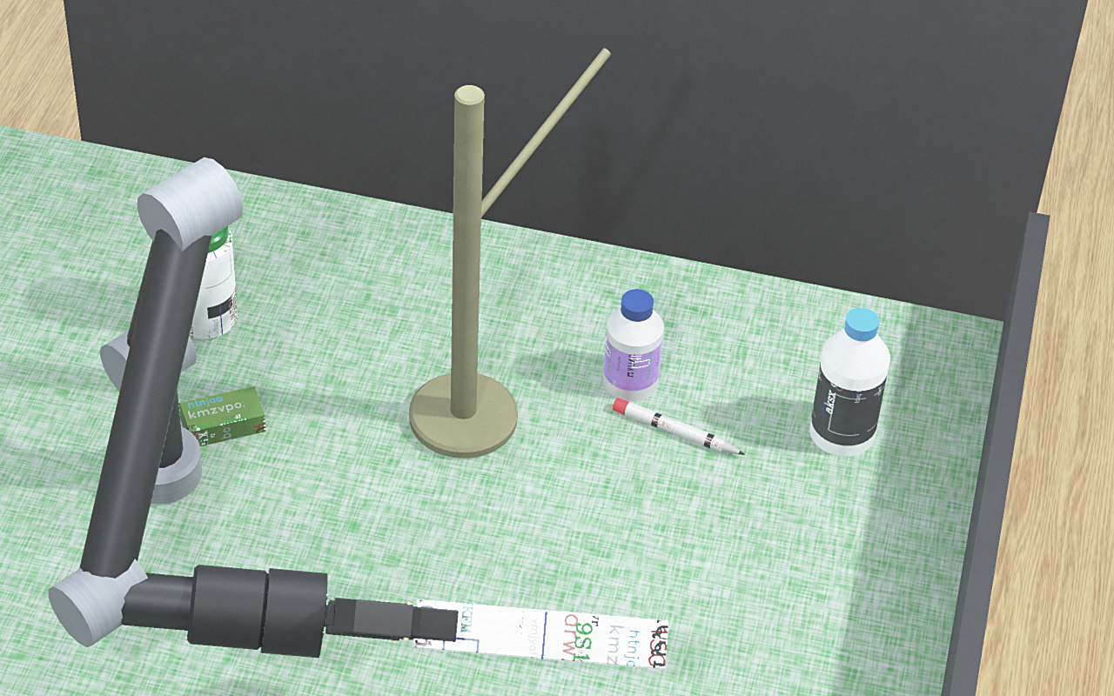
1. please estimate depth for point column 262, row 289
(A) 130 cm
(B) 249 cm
(B) 249 cm
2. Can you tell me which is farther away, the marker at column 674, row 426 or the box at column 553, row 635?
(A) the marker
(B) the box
(A) the marker
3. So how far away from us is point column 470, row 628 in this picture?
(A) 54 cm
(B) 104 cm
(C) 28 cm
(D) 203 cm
(D) 203 cm
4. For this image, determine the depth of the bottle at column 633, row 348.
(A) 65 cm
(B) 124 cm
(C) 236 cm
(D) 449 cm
(C) 236 cm
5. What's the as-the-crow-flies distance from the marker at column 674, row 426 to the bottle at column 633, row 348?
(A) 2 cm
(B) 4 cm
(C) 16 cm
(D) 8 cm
(D) 8 cm
